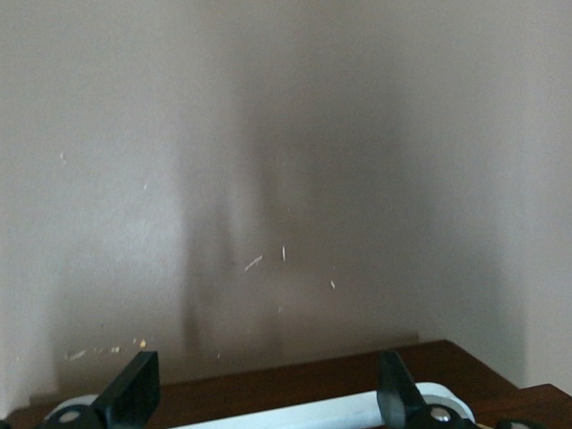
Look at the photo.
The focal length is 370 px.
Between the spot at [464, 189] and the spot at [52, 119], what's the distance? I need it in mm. 315 millimeters.
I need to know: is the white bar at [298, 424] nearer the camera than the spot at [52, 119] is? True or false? True.
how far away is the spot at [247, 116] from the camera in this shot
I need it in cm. 27.3 centimeters.
